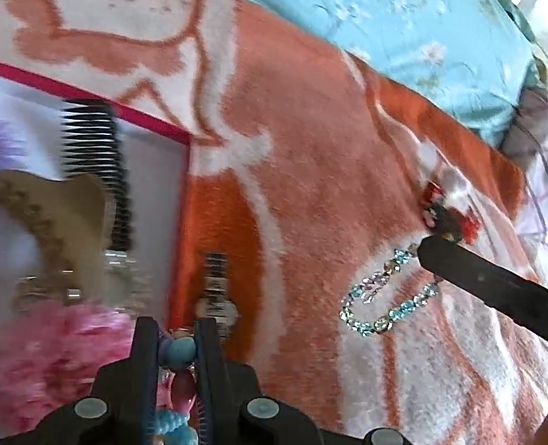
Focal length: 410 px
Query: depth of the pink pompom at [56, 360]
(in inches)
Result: Close to 6.4 inches.
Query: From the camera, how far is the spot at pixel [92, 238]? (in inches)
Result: That's 8.3 inches.
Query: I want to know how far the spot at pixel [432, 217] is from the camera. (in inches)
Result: It's about 19.3 inches away.
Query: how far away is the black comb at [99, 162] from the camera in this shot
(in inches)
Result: Roughly 11.0 inches from the viewpoint.
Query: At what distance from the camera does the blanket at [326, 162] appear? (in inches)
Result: Approximately 18.6 inches.
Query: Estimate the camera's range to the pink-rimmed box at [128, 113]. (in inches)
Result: I'd estimate 12.5 inches.
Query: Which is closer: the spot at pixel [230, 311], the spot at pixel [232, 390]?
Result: The spot at pixel [232, 390] is in front.
